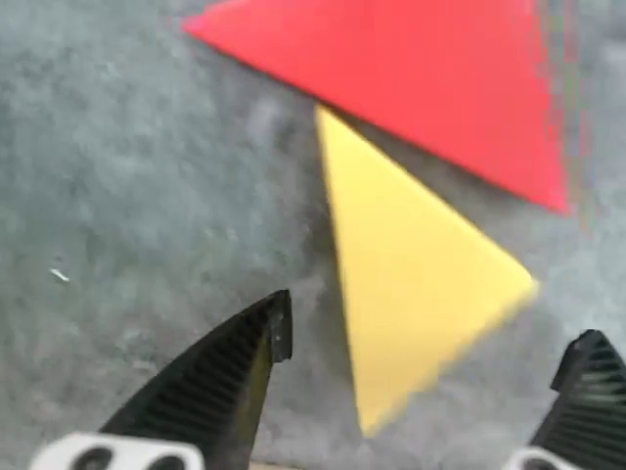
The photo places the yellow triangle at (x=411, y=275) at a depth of 118 mm.
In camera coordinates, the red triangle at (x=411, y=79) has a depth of 106 mm.
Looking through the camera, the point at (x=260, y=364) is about 105 mm away.
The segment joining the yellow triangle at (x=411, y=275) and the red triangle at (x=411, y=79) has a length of 50 mm.
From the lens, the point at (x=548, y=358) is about 148 mm away.
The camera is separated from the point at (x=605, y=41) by 109 mm.
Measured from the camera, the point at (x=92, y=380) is 148 mm away.
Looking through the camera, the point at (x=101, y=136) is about 116 mm away.
